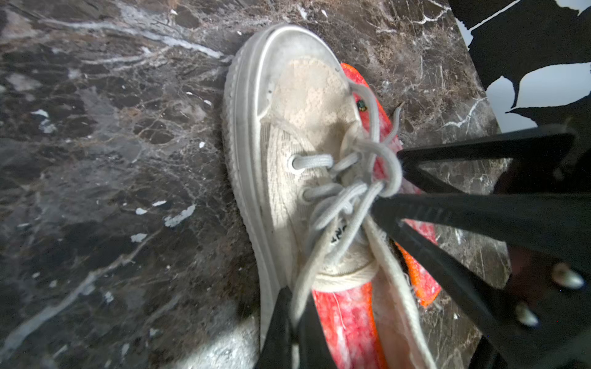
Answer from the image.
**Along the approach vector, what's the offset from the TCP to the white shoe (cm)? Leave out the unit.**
3.6

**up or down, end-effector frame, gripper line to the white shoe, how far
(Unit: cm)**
up: 5.3

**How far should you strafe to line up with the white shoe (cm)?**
right: 0.6

